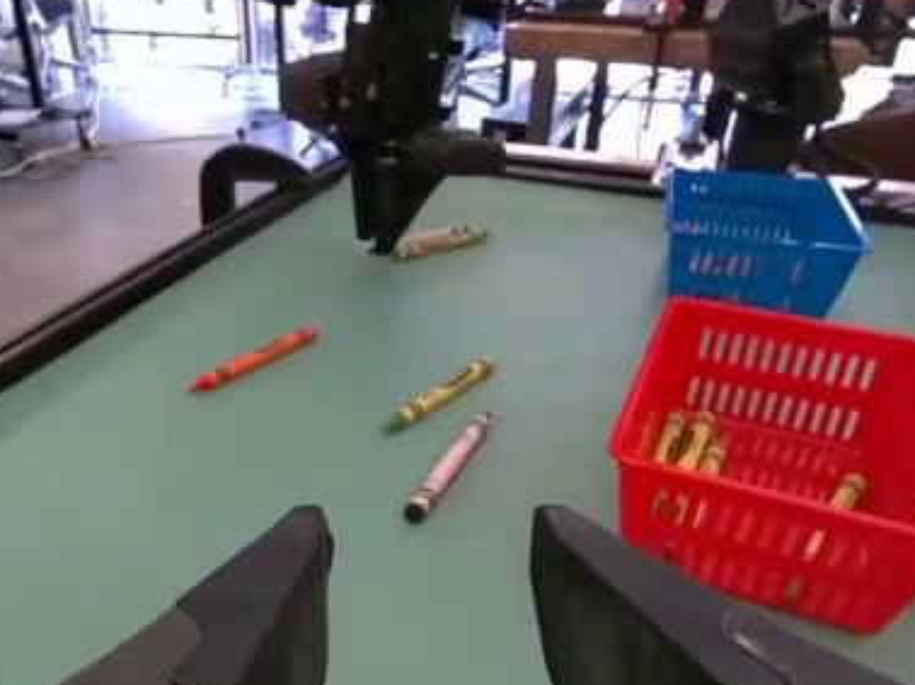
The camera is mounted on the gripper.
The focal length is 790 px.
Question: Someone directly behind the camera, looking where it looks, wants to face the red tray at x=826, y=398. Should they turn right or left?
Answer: right

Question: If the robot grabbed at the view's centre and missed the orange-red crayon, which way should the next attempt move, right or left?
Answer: left

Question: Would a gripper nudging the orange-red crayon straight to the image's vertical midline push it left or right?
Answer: right

